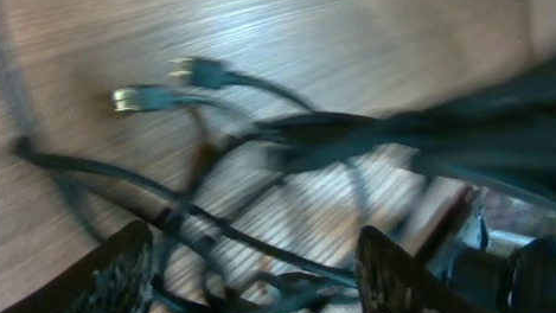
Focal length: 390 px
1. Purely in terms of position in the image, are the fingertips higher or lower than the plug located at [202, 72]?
The fingertips are lower in the image.
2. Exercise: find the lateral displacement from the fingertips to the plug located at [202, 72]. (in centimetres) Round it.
Should be 4 cm to the left.
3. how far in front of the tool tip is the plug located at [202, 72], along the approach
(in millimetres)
Still 171 mm.
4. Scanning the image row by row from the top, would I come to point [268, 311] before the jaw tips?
No.
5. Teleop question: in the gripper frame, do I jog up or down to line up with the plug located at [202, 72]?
Move down.
